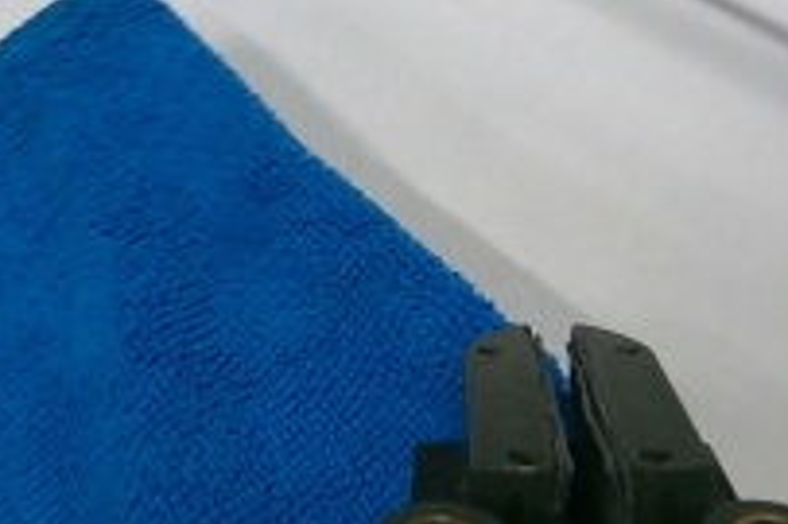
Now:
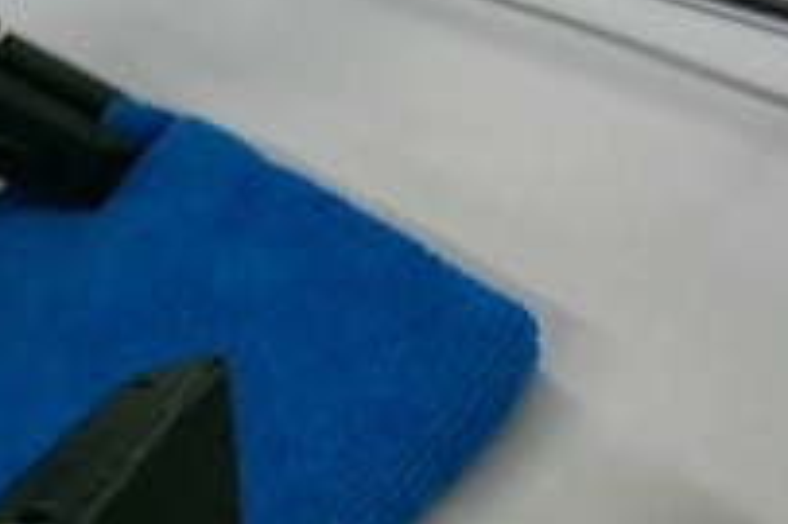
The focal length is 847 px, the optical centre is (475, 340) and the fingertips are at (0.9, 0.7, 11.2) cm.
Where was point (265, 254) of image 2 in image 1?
[283, 291]
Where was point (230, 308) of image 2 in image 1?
[230, 369]
